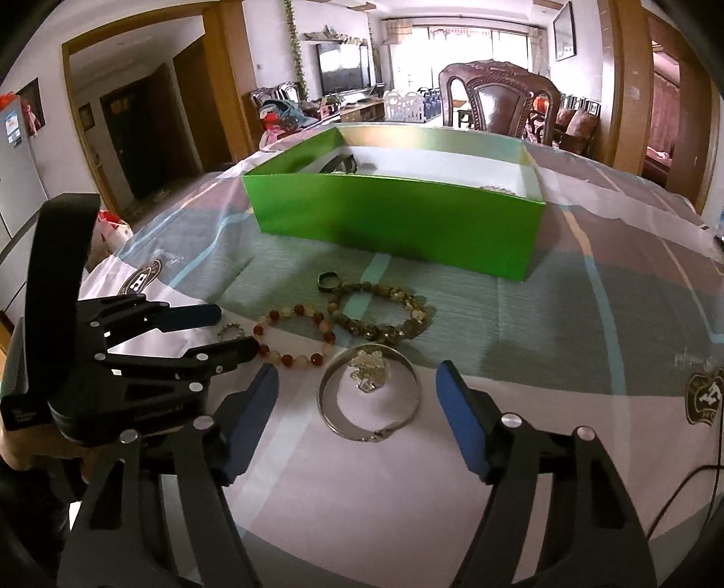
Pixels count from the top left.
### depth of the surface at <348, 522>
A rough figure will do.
about 4 inches

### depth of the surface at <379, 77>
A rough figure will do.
about 176 inches

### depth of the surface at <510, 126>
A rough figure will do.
about 29 inches

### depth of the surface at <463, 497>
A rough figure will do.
about 4 inches

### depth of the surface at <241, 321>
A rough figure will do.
about 8 inches

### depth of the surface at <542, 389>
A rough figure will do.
about 5 inches

